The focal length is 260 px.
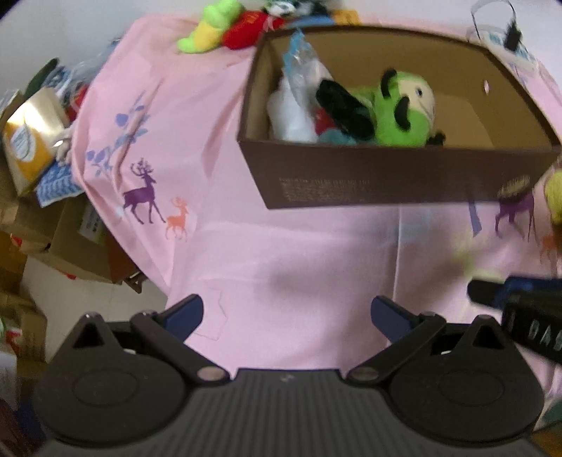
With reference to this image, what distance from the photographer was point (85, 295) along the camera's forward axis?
45.18 inches

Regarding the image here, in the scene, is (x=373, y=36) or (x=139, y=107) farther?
(x=139, y=107)

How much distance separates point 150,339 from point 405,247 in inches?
9.44

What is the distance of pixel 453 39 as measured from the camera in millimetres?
231

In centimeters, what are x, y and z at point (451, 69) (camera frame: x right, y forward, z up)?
(24.3, 27.8, 24.6)

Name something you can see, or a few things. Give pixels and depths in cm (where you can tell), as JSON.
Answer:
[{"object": "pale floor", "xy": [105, 299], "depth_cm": 112.0}, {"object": "plain white wall", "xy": [70, 27]}]

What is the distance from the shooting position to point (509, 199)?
229 mm

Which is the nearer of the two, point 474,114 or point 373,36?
point 373,36

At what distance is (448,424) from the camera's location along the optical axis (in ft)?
0.117

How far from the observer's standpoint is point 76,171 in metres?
0.400

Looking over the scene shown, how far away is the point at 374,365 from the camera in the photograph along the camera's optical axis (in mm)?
63

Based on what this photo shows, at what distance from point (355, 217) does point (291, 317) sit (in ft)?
0.397

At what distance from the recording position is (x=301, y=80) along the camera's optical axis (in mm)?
258

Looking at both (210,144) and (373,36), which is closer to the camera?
(373,36)

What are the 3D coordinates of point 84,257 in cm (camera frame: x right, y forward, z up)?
(-92.6, 91.3, -10.8)

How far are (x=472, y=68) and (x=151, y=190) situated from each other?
1.826 feet

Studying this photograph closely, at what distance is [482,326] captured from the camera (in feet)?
0.238

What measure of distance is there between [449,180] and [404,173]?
0.168ft
